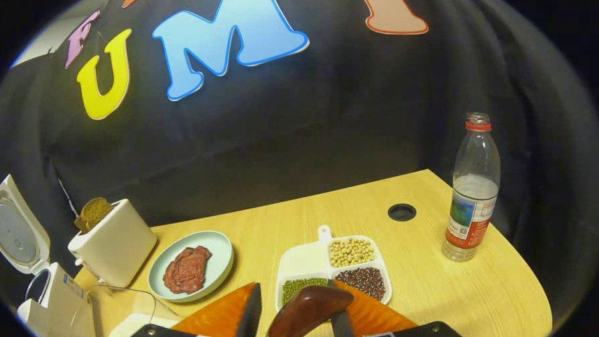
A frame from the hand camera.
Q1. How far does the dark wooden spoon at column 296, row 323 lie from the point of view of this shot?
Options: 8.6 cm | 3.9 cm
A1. 8.6 cm

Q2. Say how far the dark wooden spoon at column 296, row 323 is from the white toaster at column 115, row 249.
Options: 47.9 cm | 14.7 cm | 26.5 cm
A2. 47.9 cm

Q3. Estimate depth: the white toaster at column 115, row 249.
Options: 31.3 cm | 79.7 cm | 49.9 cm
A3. 31.3 cm

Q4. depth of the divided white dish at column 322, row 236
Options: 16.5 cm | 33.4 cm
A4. 33.4 cm

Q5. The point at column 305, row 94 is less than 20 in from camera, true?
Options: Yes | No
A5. Yes

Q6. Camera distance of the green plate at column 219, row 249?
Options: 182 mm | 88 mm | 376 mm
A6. 376 mm

